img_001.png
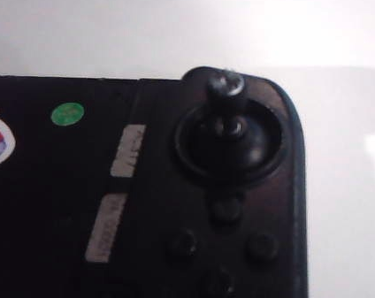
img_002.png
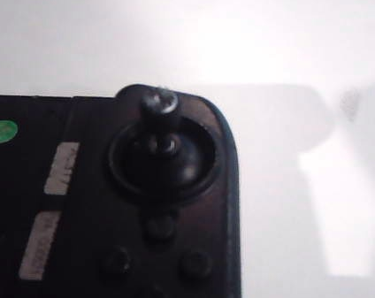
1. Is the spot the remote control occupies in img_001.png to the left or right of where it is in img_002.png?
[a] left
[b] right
[b] right
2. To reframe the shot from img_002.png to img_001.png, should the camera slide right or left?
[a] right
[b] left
[b] left
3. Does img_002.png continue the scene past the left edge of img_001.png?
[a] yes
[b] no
[b] no
